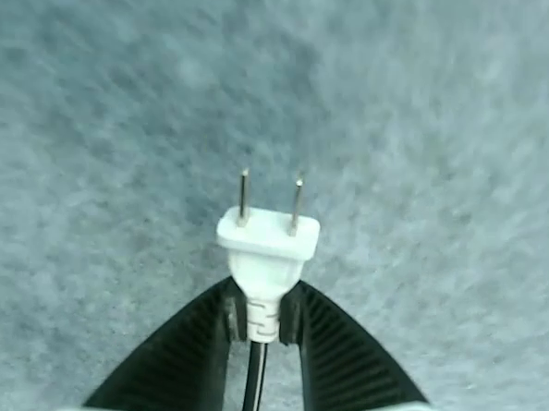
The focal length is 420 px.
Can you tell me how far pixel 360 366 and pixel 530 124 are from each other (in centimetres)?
9.3

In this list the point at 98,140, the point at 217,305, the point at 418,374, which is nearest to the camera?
the point at 217,305

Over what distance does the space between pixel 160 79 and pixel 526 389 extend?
0.178m

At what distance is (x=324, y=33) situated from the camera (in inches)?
4.73

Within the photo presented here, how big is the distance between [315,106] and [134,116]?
56mm

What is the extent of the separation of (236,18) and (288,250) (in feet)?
0.225

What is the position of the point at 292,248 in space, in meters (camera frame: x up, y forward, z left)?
(-0.010, 0.100, -0.004)

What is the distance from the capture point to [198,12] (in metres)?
0.120

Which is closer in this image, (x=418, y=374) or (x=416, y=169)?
(x=416, y=169)

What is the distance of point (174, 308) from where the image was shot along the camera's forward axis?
0.504 ft

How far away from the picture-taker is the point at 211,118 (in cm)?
13.0

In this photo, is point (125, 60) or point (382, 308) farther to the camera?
point (382, 308)

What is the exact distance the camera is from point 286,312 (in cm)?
11.5

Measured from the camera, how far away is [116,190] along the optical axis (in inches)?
5.47

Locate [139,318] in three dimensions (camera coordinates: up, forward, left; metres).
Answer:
(-0.042, 0.156, 0.050)

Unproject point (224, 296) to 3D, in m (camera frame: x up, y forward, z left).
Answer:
(-0.025, 0.115, 0.014)

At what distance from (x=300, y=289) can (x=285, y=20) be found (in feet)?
0.252

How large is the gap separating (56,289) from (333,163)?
4.24 inches

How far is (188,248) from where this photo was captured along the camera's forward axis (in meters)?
0.145

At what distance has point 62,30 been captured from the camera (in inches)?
4.87

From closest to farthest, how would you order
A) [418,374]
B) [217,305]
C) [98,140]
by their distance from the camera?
[217,305], [98,140], [418,374]

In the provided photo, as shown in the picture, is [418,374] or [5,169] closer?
[5,169]

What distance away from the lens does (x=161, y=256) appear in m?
0.146
